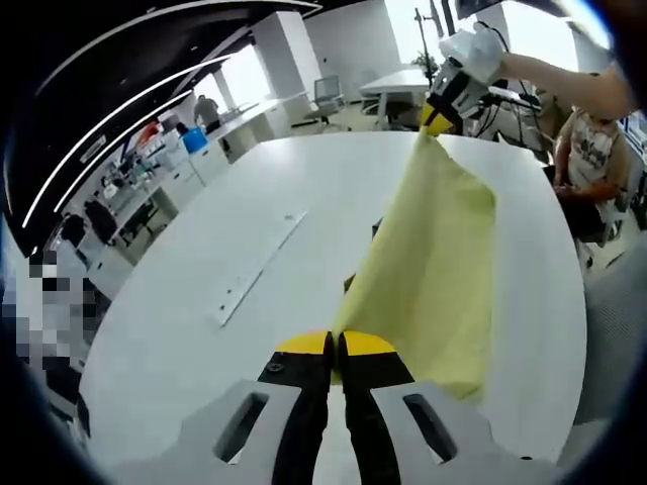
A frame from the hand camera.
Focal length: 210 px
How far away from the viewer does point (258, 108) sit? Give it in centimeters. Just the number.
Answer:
295.2
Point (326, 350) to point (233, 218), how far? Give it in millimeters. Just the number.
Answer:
519
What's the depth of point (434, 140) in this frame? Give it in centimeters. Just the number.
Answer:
28.7
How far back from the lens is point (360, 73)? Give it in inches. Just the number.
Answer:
80.7
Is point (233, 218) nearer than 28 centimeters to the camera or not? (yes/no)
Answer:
no
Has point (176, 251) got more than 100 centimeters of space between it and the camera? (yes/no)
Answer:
no
